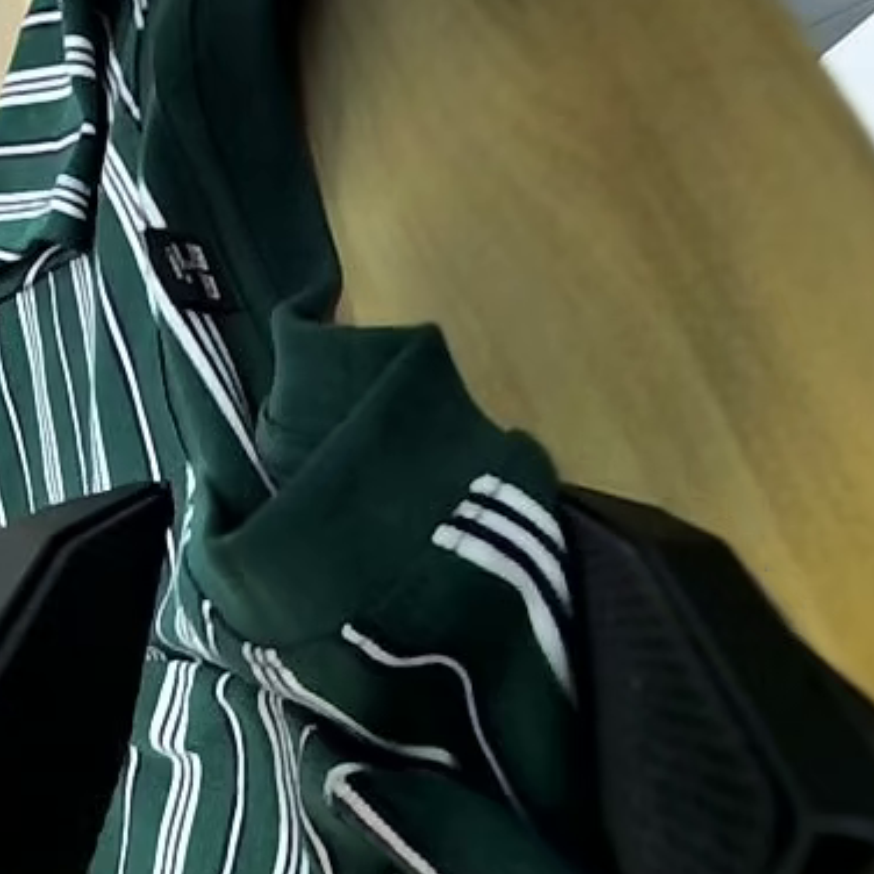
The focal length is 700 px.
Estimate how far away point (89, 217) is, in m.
0.209
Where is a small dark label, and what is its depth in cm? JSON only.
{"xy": [182, 259], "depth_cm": 14.2}
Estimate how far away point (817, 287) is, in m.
0.092
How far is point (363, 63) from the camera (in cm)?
14.7
